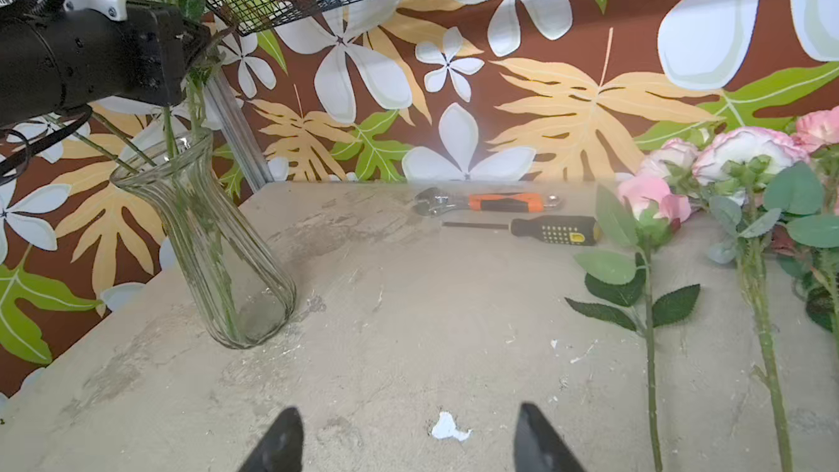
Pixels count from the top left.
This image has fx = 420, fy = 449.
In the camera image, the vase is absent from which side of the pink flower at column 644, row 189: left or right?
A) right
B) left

A)

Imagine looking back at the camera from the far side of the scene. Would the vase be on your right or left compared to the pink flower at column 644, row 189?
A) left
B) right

B)

